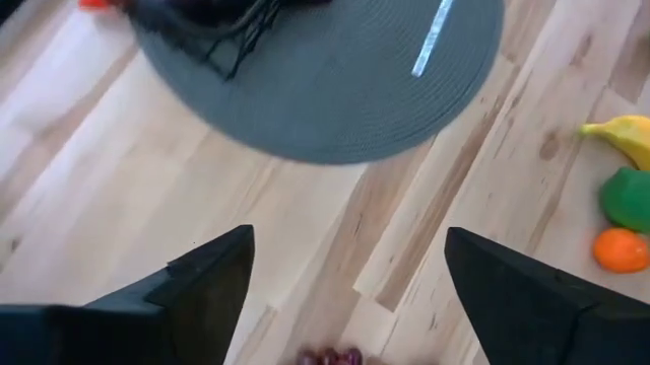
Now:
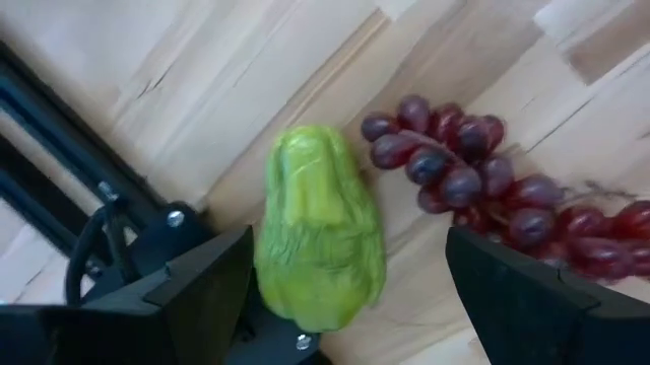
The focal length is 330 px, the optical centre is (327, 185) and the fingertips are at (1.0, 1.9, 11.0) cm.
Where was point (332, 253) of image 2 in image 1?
out of view
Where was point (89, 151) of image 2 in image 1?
out of view
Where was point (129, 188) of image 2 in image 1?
out of view
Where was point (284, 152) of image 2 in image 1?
out of view
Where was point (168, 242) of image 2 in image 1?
out of view
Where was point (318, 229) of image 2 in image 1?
out of view
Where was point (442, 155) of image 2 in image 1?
out of view
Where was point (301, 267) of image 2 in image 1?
out of view
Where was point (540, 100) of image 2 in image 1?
[374, 327]
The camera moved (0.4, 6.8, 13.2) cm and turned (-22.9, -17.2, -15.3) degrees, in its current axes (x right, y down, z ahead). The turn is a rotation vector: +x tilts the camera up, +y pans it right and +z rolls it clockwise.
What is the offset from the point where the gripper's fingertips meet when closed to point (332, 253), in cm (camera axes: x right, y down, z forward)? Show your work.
In image 1: out of view, so can't triangulate
Depth by eye ≈ 14.9 cm
Right of the camera = (x - centre x) * depth / focal length = (332 - 327) * 14.9 / 330 = 0.2 cm
Down from the camera = (y - centre y) * depth / focal length = (253 - 185) * 14.9 / 330 = 3.1 cm
From the fingertips = (right, down, depth) - fingertips = (0.2, 3.1, 14.9) - (1.0, 1.9, 11.0) = (-0.8, 1.2, 3.9) cm
Between the fingers? no
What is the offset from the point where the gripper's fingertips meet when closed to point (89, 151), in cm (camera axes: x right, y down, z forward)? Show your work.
In image 1: out of view, so can't triangulate
Depth by eye ≈ 19.5 cm
Right of the camera = (x - centre x) * depth / focal length = (89 - 327) * 19.5 / 330 = -14.1 cm
Down from the camera = (y - centre y) * depth / focal length = (151 - 185) * 19.5 / 330 = -2.0 cm
From the fingertips = (right, down, depth) - fingertips = (-14.1, -2.0, 19.5) - (1.0, 1.9, 11.0) = (-15.1, -3.9, 8.5) cm
Between the fingers? no
